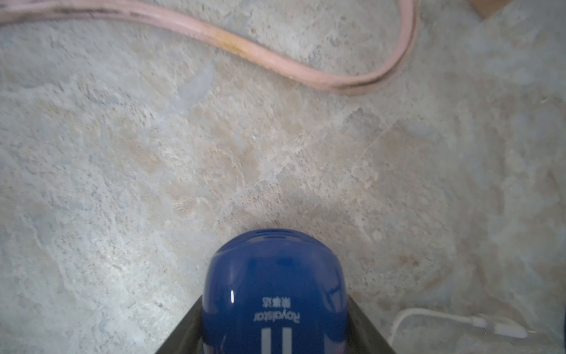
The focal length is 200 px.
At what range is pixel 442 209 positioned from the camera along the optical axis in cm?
11.6

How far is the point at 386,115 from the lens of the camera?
11.2cm

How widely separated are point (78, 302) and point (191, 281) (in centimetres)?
5.1

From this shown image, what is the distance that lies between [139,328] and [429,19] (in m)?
0.21

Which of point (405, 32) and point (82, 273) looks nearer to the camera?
point (82, 273)

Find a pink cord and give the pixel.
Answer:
(243, 46)

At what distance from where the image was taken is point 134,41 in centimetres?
9.4

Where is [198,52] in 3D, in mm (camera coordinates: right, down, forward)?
(-40, -55, 98)

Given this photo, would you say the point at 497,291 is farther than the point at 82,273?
Yes

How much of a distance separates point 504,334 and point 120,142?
21.9 cm

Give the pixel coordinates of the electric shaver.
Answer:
[275, 275]

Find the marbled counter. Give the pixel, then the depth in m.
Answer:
(211,144), 0.098 m

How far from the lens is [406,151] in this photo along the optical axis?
0.11 meters

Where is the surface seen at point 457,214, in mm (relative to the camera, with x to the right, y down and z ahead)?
(97, 19, 118)

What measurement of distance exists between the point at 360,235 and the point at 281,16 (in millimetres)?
110

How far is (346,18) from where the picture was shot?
0.361 feet

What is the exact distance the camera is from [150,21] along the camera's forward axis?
0.308ft

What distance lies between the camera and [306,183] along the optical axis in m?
0.10

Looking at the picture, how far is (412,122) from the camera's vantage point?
11.5 centimetres
